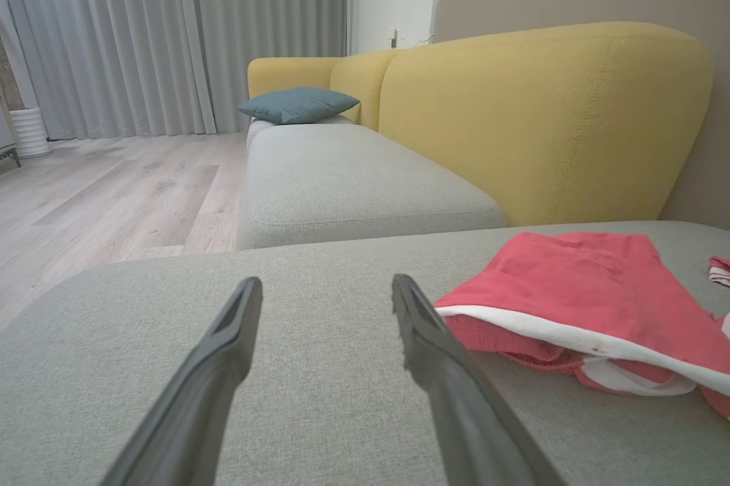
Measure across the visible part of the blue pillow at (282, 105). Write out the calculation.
Real span ≈ 65.2 cm
Endpoints: (238, 108), (359, 101)
Span in the image = √((359 - 238)² + (108 - 101)²) = 121 px
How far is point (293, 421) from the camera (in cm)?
22.0
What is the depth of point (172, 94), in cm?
326.4
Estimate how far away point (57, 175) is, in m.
2.134
